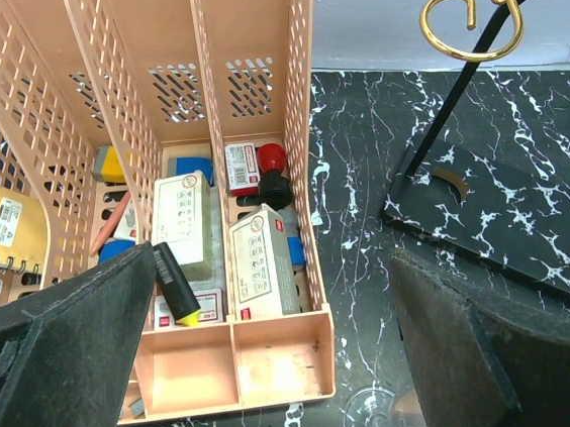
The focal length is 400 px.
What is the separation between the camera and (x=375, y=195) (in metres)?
0.49

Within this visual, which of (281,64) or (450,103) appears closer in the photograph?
(450,103)

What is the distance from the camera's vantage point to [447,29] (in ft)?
1.89

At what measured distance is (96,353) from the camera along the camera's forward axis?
0.10 m

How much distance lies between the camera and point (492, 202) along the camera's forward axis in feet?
1.54

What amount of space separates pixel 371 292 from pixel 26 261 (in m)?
0.35

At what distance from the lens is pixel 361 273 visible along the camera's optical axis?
44.3 cm

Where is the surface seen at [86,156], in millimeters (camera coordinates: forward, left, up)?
(456, 233, 66)

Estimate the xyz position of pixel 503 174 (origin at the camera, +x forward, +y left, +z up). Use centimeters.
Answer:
(49.1, -26.9, 4.9)

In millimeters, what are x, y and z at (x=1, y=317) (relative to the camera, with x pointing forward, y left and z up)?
(79, 58, -21)

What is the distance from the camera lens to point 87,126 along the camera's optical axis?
1.473ft

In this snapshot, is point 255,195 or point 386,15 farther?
point 386,15

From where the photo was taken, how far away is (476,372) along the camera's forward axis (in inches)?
3.34

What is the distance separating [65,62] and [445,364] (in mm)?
419

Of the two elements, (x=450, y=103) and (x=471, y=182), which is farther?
(x=471, y=182)

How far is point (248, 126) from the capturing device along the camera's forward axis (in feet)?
1.62

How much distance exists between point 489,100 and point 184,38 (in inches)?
17.51

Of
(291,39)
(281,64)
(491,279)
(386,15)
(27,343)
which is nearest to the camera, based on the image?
(27,343)

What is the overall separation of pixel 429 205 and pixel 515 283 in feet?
0.41

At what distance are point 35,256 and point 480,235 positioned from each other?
1.551 ft

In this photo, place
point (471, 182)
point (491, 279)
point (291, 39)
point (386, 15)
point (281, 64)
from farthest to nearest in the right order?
1. point (386, 15)
2. point (471, 182)
3. point (491, 279)
4. point (281, 64)
5. point (291, 39)

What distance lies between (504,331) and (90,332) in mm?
93

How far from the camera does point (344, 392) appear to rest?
0.38 meters
